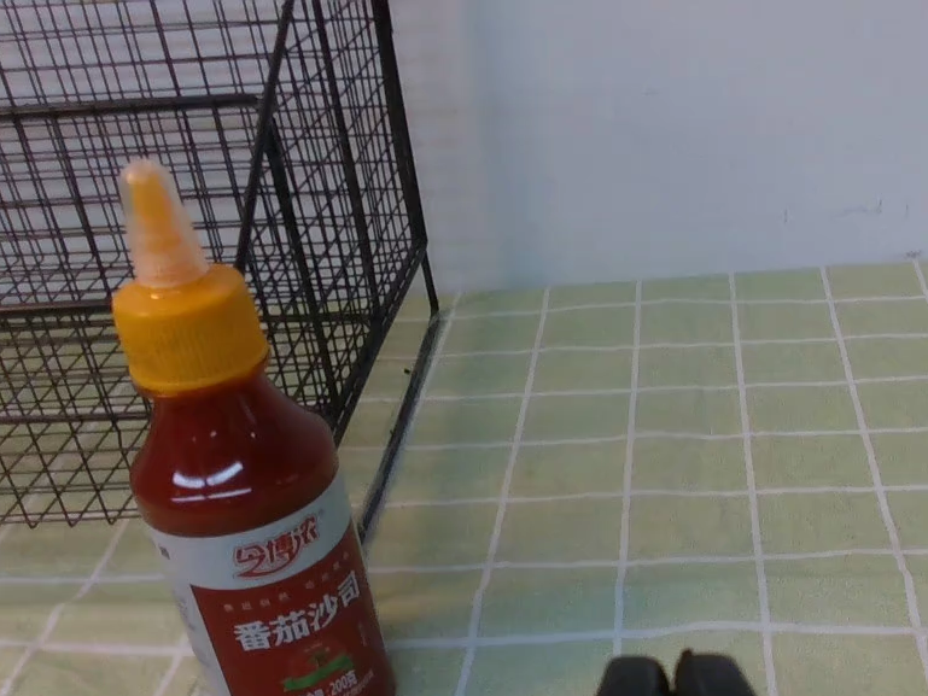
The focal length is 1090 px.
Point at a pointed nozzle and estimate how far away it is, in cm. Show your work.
Location: (164, 228)
Opposite edges: (129, 164), (178, 285)
Size in the image = √((178 - 129)² + (285 - 164)²) = 131 px
True size ≈ 2.9 cm
Depth = focal length × true size / size in the image = 1090 × 2.9 / 131 = 24.1 cm
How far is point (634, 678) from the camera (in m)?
0.097
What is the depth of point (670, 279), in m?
0.575
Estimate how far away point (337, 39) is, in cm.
45.2
